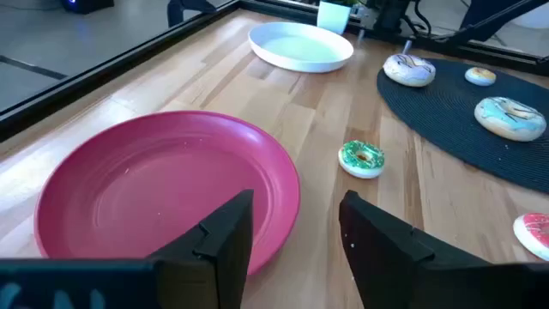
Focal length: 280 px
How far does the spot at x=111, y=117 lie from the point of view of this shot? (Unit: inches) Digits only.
12.6

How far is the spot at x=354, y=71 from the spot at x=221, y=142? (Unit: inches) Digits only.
12.2

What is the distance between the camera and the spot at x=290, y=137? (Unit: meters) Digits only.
0.331

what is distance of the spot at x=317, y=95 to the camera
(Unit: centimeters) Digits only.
41.4

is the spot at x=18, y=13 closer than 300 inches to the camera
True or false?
true

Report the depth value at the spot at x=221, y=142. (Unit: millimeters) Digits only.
298

